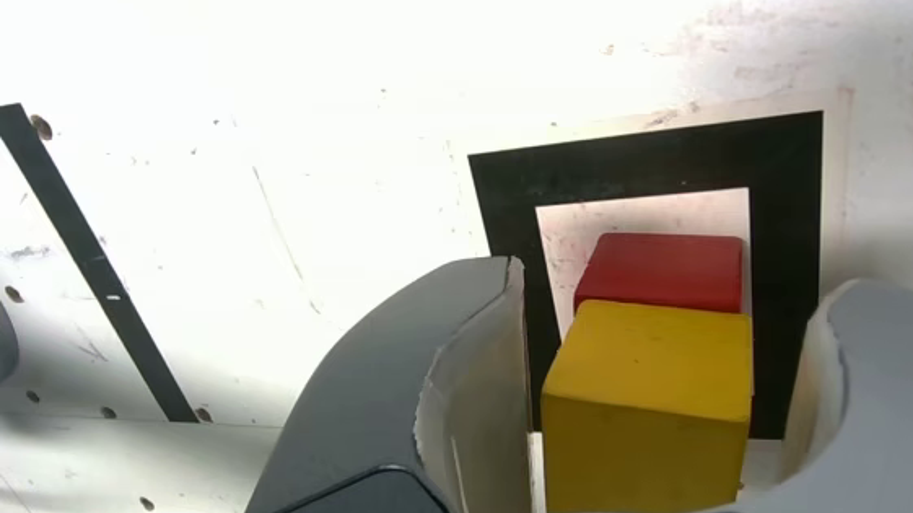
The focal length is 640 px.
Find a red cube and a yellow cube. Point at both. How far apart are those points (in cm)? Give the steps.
Red cube: at (656, 269), depth ≈ 16.6 cm
Yellow cube: at (648, 383), depth ≈ 12.9 cm
Gap across the image ≈ 2.8 cm
Depth gap = 16.6 − 12.9 = 3.7 cm
Distance = √(gap across the image² + depth gap²) = √(2.8² + 3.7²) = 4.6 cm
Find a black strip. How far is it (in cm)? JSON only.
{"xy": [103, 280], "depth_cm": 27.0}
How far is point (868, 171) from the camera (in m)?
0.161
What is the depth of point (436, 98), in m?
0.185
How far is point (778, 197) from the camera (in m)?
0.171
